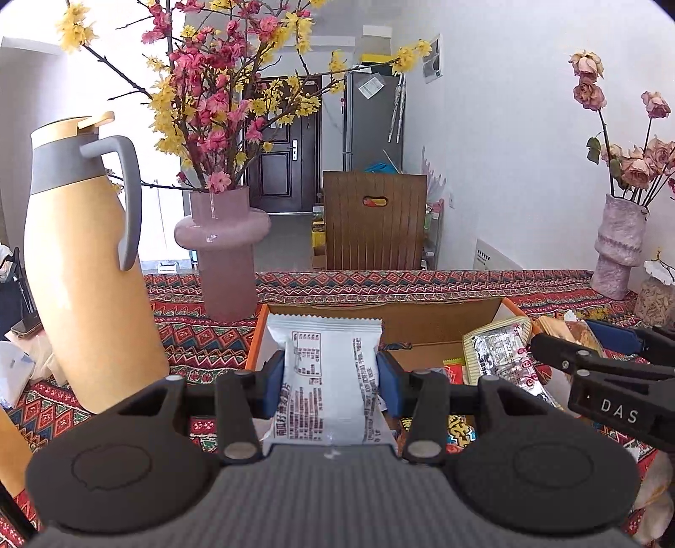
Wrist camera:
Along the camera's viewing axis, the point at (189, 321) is 46.3 centimetres out.
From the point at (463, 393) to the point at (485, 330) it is 29.5 centimetres.
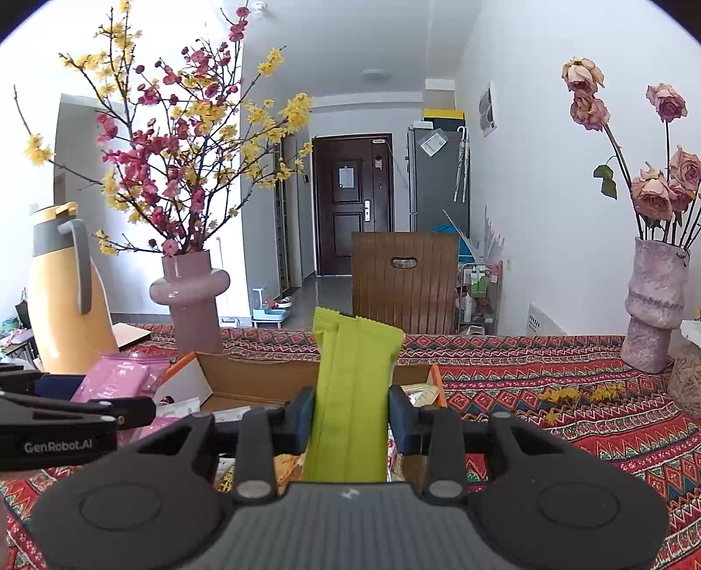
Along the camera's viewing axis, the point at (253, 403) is 42.1 centimetres out.
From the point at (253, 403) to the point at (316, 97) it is 463.7 centimetres.
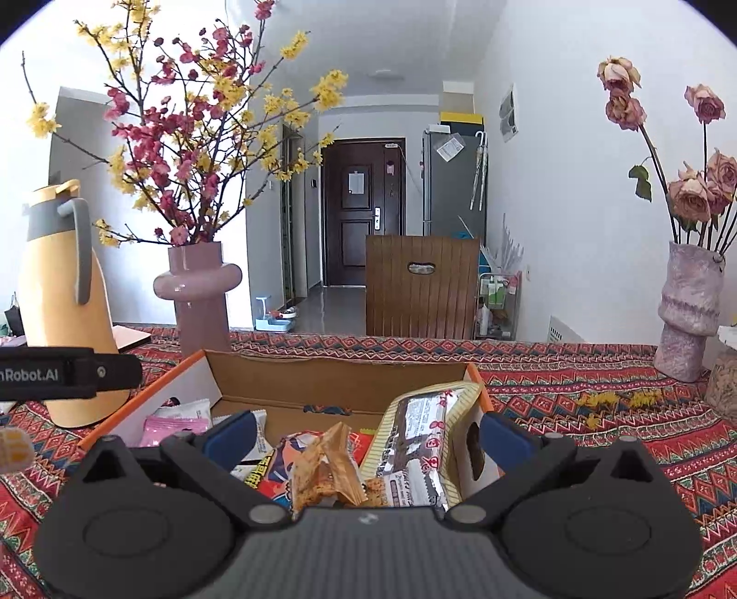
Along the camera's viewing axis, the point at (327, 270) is 487.3 centimetres out.
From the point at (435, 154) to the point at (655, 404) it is 286.4 centimetres.
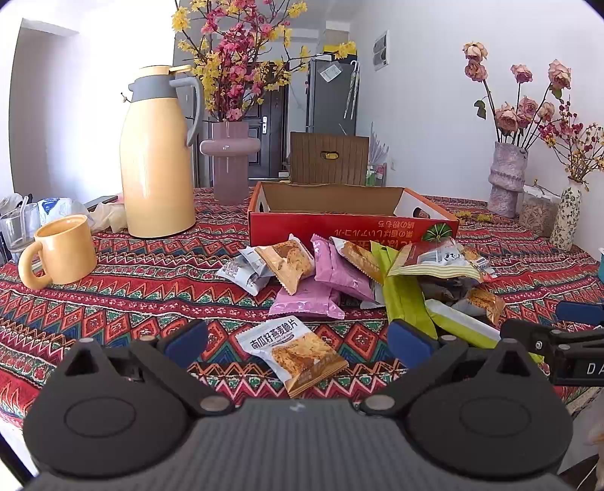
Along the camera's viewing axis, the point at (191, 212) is 50.3 centimetres out.
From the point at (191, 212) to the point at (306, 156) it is 96.1 centimetres.
